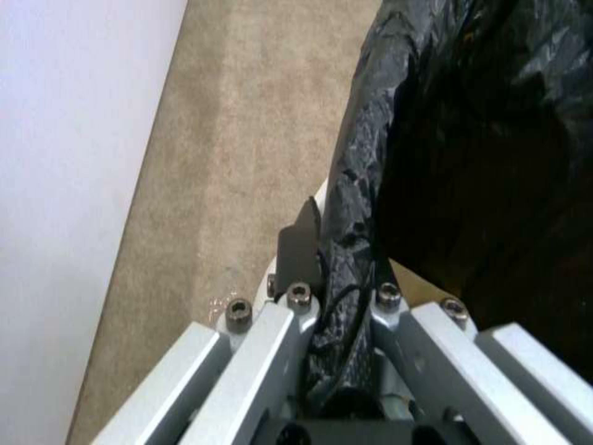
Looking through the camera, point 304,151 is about 70.3 centimeters away.
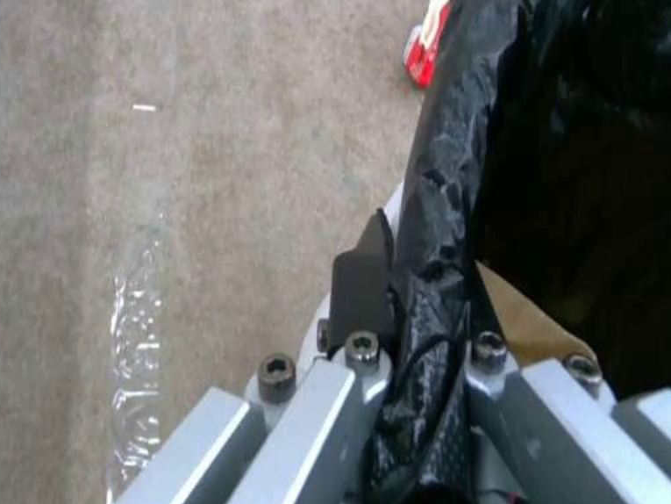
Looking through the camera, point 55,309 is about 45.3 centimeters away.
